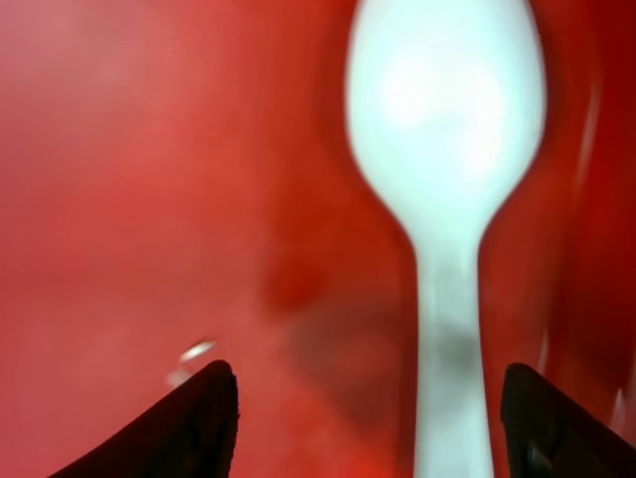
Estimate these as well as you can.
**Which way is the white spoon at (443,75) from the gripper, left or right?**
right

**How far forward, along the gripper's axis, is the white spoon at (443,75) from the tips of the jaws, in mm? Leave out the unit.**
14

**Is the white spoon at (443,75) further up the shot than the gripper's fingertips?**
yes

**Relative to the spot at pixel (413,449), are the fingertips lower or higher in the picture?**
higher

